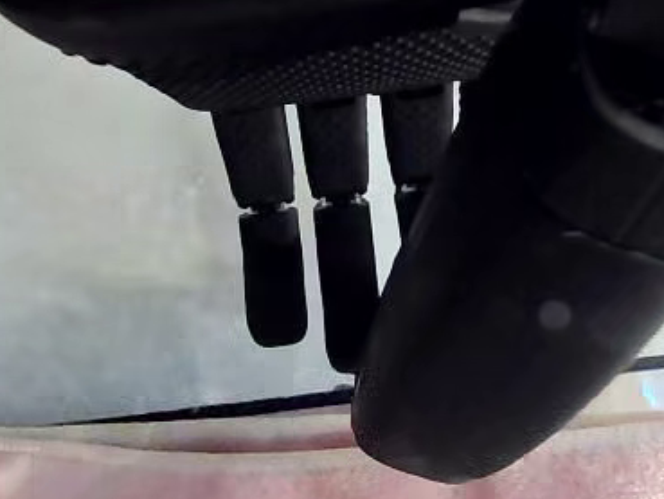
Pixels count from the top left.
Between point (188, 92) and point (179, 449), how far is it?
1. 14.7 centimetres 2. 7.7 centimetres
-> 1
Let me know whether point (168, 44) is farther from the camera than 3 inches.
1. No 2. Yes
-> 1
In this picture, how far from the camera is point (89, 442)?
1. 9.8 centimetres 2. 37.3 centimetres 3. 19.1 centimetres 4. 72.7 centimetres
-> 3
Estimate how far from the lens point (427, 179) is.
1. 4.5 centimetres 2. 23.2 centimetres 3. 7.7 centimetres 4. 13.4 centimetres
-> 4
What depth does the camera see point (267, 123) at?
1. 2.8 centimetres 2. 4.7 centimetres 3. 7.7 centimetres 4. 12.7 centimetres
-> 4
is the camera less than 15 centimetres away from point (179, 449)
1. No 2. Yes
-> 1
